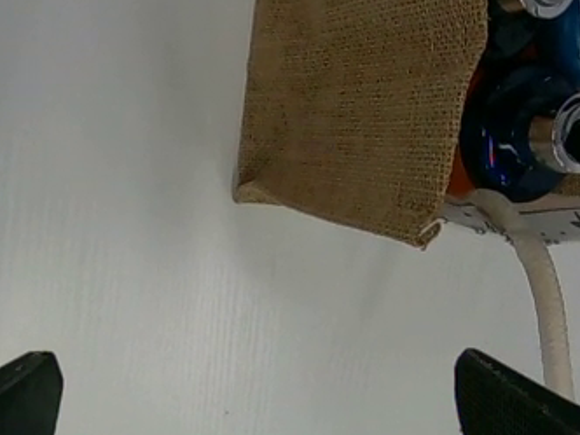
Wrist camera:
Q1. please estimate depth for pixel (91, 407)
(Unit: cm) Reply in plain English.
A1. In this image, the depth of pixel (91, 407) is roughly 34.6 cm.

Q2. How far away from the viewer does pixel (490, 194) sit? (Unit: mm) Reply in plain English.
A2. Pixel (490, 194) has a depth from the camera of 262 mm.

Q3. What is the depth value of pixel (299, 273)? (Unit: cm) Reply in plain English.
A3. The z-distance from the camera to pixel (299, 273) is 39.0 cm.

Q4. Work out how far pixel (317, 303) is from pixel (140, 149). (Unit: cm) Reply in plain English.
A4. The direct distance between pixel (317, 303) and pixel (140, 149) works out to 13.5 cm.

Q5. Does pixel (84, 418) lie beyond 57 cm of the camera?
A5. no

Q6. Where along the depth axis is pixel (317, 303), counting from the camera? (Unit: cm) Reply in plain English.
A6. In camera coordinates, pixel (317, 303) has a depth of 39.8 cm.

